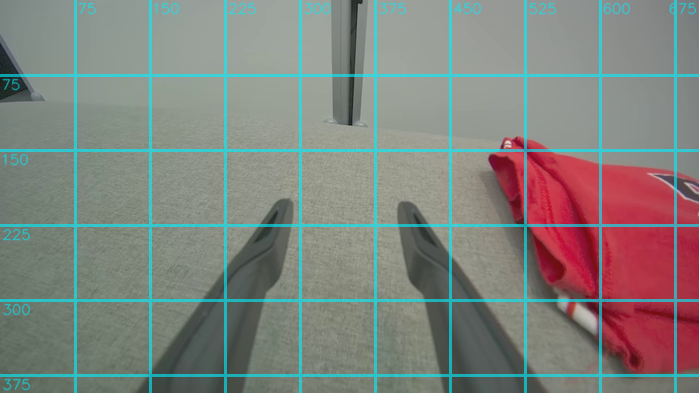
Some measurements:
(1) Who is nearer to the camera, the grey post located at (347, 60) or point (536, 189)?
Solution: Point (536, 189)
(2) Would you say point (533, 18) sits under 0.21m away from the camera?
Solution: No
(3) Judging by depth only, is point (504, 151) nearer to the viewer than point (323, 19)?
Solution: Yes
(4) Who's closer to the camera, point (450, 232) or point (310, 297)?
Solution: Point (310, 297)
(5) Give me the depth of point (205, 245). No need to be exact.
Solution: 0.16m
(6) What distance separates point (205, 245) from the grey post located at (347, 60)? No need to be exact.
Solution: 0.49m
